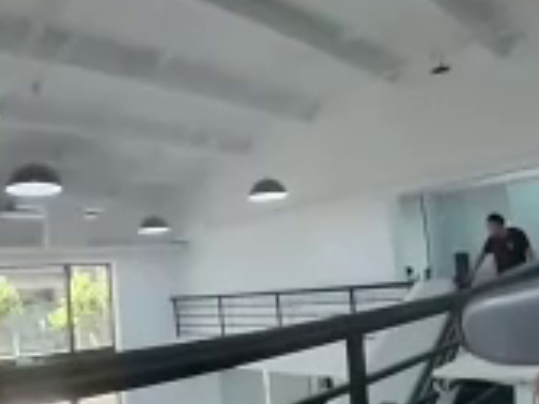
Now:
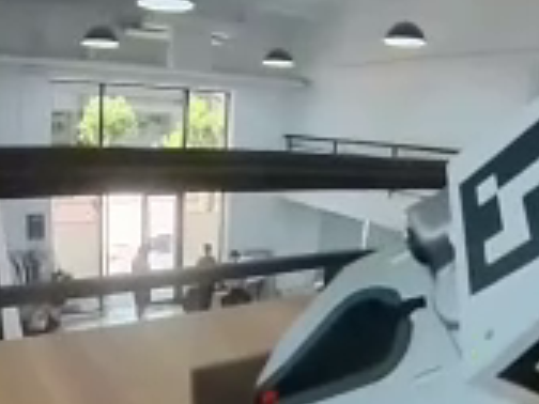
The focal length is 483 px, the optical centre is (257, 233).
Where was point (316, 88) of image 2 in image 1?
[193, 248]
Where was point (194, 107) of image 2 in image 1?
[76, 281]
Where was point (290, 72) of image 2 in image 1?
[166, 236]
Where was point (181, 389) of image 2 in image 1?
out of view
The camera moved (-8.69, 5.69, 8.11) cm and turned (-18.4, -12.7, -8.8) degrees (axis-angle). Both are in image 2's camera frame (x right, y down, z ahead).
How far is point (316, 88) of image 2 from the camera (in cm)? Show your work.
In image 1: (193, 248)
Lens distortion: small
Corrected for the turn = (193, 248) rotated by (18.4, 12.7, 8.8) degrees = (311, 87)
Shift in x = 311 − 316 = -5 px, too small to triangulate
Depth by eye ≈ 667.5 cm
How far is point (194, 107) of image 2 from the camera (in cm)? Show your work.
In image 1: (76, 281)
Lens distortion: too large to triangulate
Depth by eye ≈ 621.5 cm
